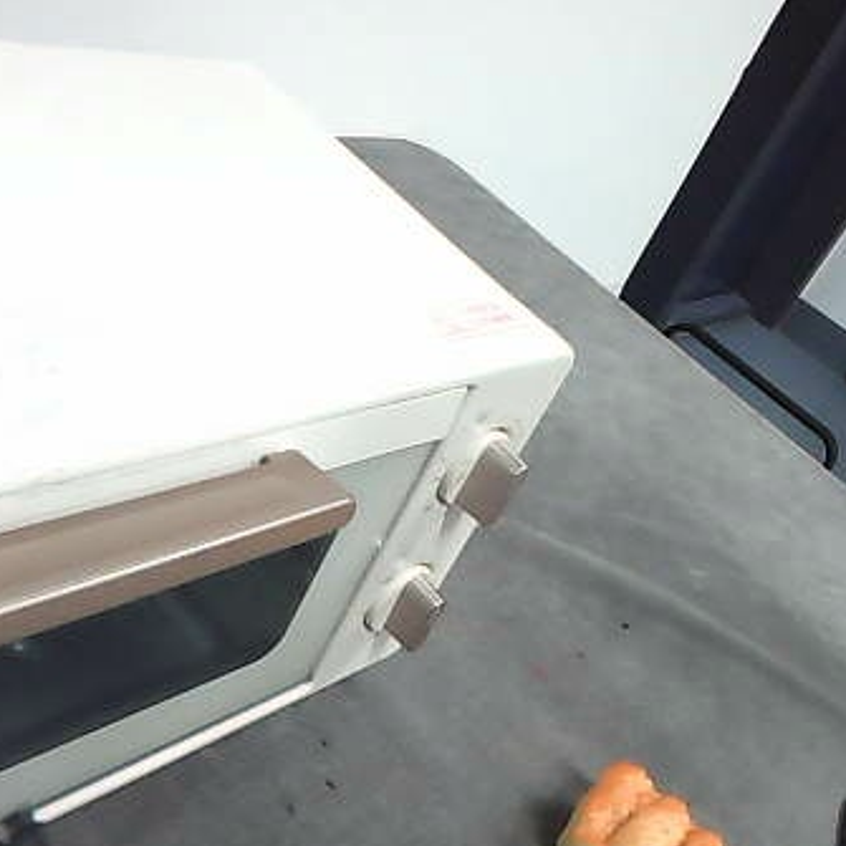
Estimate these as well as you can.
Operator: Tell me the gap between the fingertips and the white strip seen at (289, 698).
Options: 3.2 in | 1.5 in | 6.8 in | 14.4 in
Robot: 14.4 in
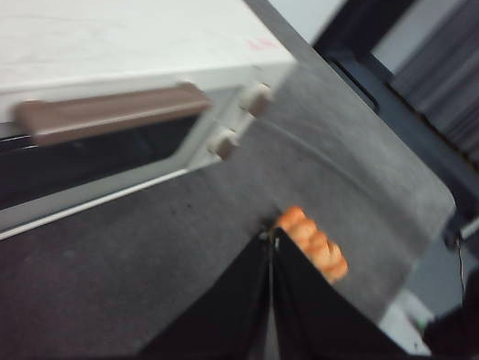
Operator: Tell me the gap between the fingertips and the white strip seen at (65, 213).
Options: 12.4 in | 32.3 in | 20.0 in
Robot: 12.4 in
